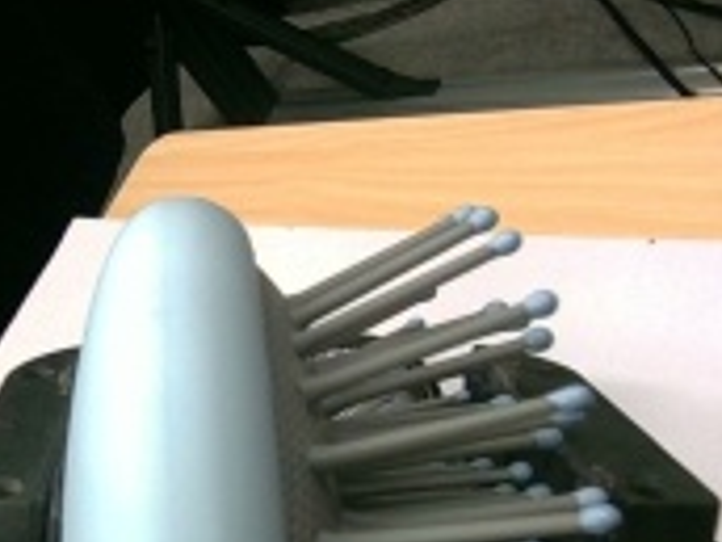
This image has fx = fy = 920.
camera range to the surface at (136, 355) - 72 millimeters
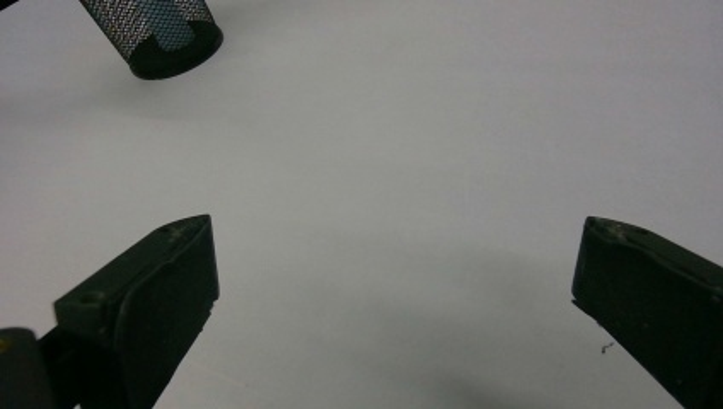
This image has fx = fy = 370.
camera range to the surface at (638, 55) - 211 millimeters
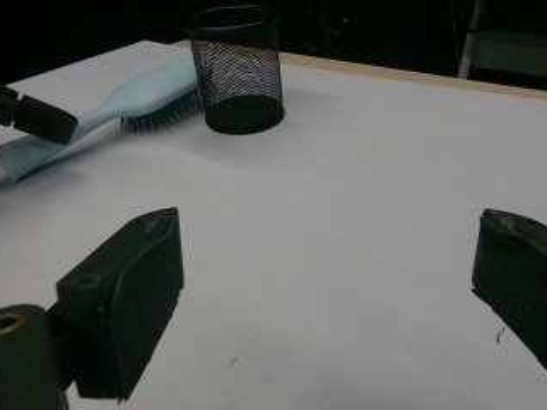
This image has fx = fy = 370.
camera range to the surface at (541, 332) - 72 millimeters
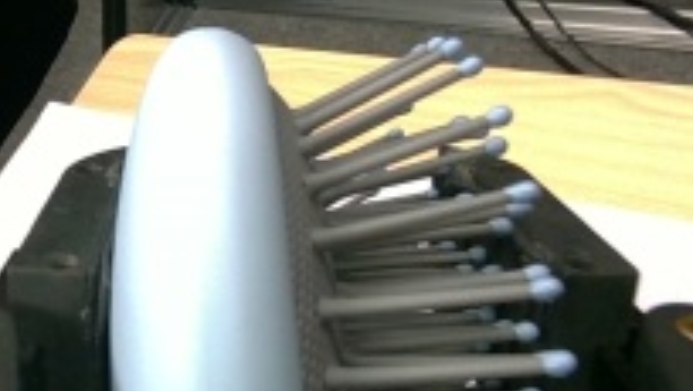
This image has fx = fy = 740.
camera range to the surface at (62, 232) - 78 millimeters
